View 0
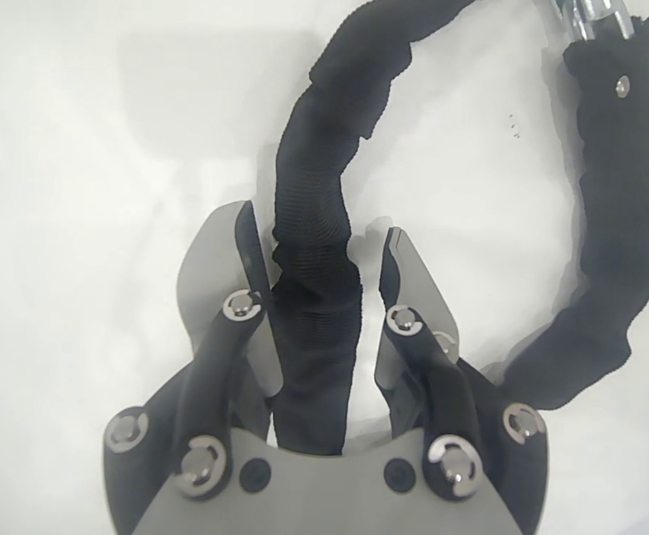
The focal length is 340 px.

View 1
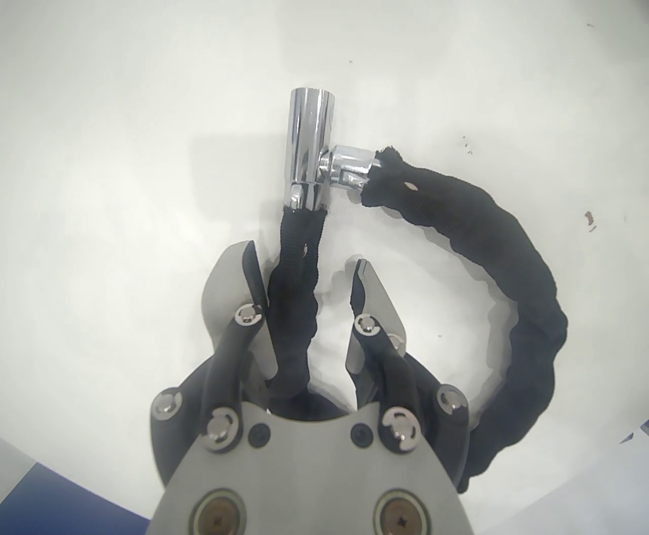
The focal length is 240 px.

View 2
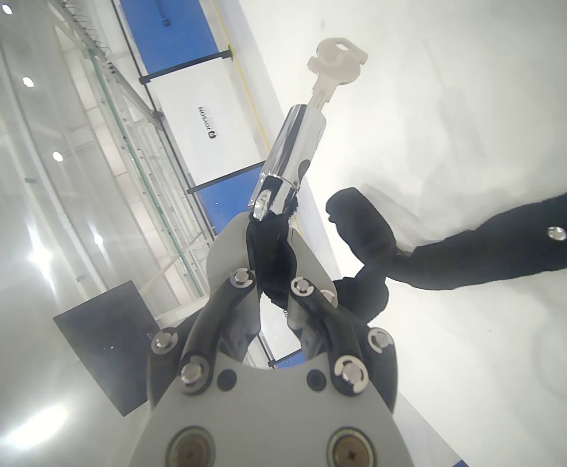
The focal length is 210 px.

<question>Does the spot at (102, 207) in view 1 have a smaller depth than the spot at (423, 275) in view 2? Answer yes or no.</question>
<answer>yes</answer>
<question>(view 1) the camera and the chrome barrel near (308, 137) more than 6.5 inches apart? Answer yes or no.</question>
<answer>no</answer>
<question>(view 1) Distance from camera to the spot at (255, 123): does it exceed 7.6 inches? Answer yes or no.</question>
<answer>no</answer>
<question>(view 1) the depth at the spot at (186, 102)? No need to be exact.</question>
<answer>4 inches</answer>
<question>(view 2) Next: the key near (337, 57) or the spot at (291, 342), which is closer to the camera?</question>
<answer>the key near (337, 57)</answer>
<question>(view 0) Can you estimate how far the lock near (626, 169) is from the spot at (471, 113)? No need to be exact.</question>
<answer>2 inches</answer>
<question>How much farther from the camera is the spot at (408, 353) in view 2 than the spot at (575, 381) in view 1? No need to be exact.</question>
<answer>5 inches</answer>
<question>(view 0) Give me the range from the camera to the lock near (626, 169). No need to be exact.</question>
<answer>4 inches</answer>
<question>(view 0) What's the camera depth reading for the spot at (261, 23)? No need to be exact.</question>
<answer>4 inches</answer>
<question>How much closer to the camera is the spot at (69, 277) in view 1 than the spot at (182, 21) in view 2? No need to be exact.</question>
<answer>88 inches</answer>
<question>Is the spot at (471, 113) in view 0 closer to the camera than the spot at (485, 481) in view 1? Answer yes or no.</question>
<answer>yes</answer>
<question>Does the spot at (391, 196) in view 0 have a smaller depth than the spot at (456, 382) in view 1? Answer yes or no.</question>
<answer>yes</answer>
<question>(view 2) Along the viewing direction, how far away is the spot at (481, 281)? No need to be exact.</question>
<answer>5 inches</answer>
